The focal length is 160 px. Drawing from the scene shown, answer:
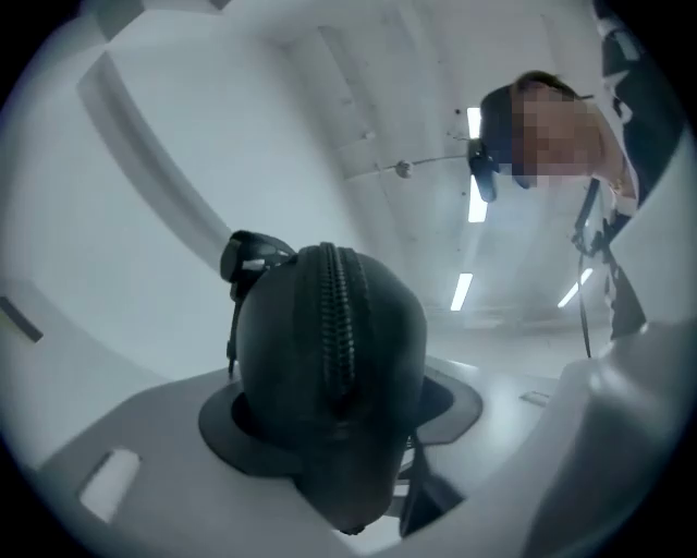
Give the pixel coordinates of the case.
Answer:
(327, 339)

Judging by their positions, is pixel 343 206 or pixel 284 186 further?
pixel 343 206

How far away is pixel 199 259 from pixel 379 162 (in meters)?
1.815

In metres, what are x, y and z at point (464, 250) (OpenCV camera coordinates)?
(1.864, -0.428, 2.252)

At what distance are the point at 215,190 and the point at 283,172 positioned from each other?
492 mm

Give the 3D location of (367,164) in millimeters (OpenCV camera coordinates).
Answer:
(232, -1218, 1560)

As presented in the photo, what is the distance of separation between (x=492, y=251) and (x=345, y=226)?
7.651 ft

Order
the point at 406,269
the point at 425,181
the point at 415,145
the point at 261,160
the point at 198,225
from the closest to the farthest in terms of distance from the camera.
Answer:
the point at 198,225, the point at 261,160, the point at 415,145, the point at 425,181, the point at 406,269

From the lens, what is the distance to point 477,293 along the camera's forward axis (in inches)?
113.70

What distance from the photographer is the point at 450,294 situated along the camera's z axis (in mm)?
3165

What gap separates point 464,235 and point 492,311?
225.8 cm

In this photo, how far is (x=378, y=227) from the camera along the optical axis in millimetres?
2276

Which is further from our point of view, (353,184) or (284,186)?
(353,184)

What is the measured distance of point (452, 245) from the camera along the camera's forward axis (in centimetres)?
227.0

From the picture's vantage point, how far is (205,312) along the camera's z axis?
0.604 metres

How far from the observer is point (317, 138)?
48.54 inches

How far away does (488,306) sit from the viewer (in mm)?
2991

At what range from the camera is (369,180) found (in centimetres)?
173.3
